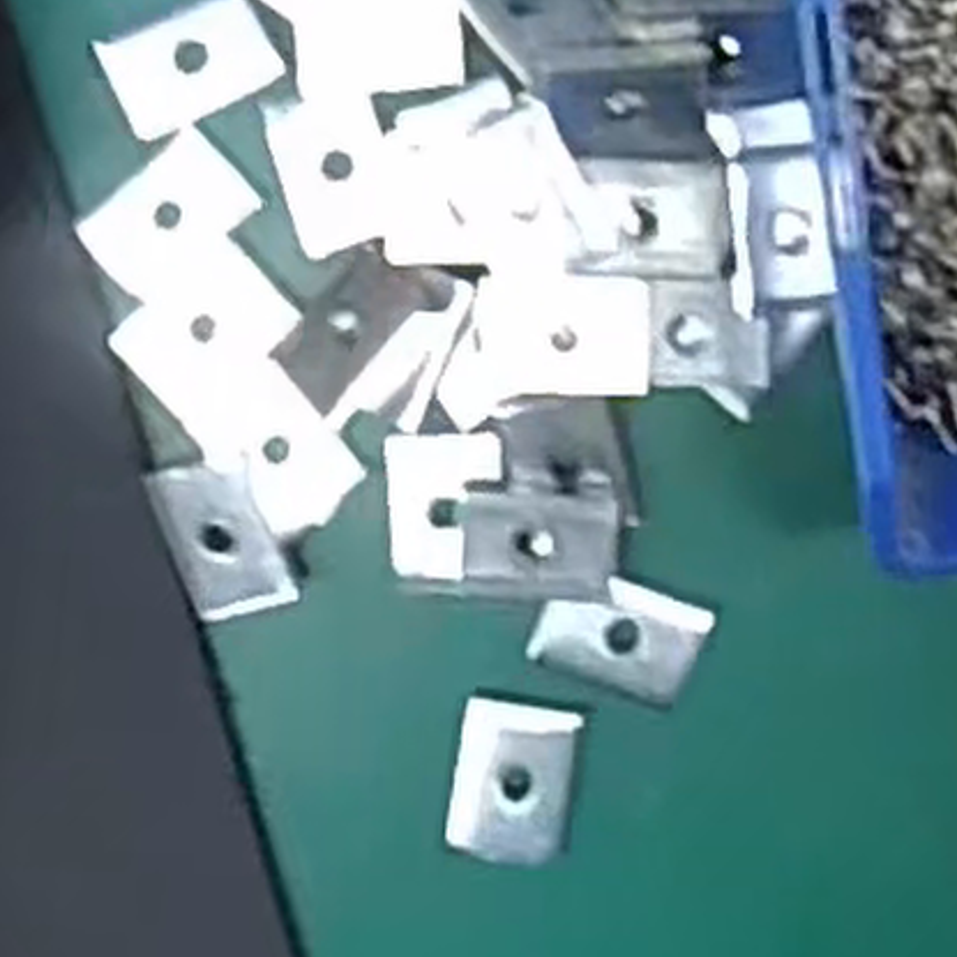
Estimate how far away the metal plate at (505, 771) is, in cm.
32.5
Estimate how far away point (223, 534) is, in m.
0.32
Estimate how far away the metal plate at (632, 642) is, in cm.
32.4
